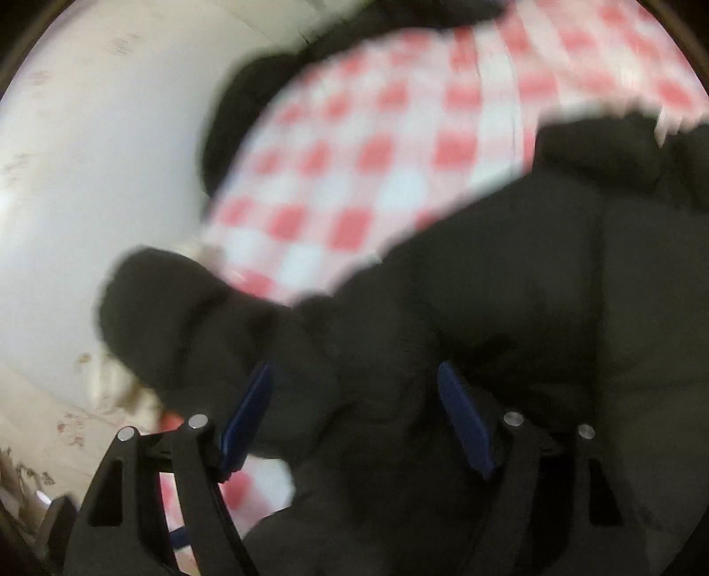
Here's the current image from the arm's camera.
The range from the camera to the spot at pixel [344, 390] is 7.1 inches.
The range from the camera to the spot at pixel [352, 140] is 14.8 inches.
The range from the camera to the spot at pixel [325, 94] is 17.0 inches.
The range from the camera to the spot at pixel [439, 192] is 11.0 inches.
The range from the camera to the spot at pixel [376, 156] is 13.6 inches.
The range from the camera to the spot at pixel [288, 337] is 9.6 inches.
